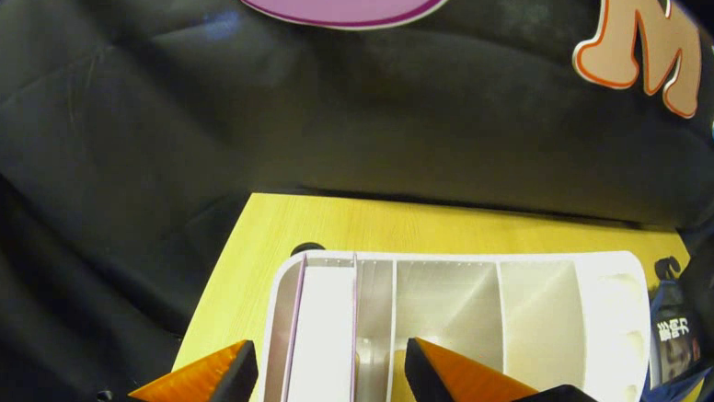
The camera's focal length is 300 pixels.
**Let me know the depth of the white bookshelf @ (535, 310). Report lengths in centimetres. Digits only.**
23

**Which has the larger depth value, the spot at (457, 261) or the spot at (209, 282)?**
spot at (209, 282)

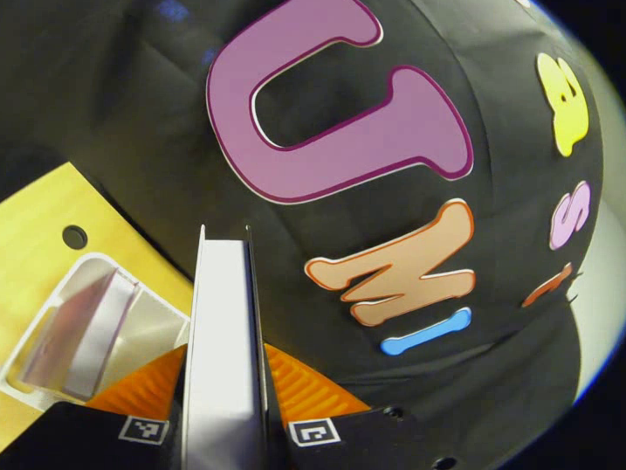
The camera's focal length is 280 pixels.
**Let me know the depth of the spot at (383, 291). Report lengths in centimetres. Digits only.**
52

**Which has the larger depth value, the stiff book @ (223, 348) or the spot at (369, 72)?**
spot at (369, 72)

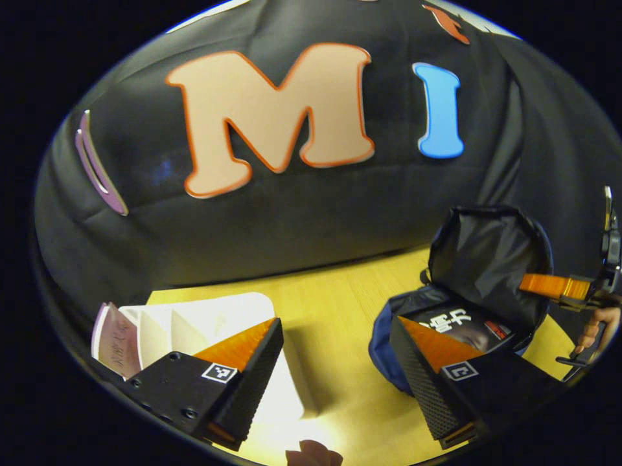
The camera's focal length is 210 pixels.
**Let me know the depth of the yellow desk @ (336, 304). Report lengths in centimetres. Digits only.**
45

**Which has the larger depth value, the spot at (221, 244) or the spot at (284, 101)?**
spot at (221, 244)

